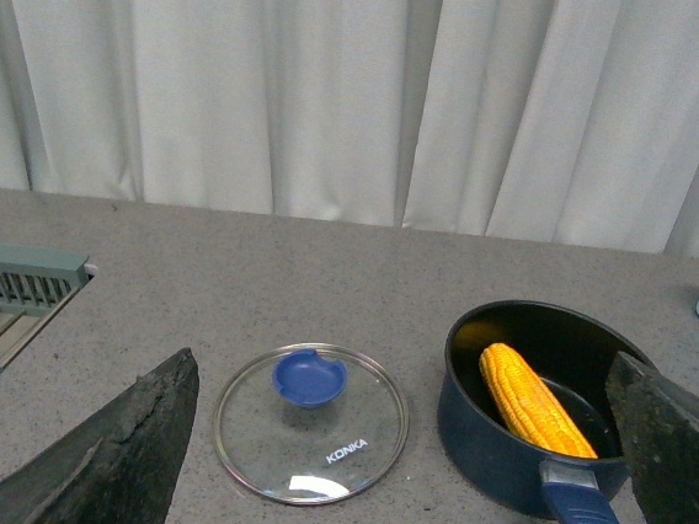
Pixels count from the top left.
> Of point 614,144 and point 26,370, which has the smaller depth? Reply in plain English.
That's point 26,370.
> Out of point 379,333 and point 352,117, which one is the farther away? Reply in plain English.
I think point 352,117.
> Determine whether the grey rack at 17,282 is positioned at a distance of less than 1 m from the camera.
yes
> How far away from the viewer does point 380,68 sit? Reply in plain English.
Close to 0.622 m.
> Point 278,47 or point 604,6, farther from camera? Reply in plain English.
That would be point 278,47.
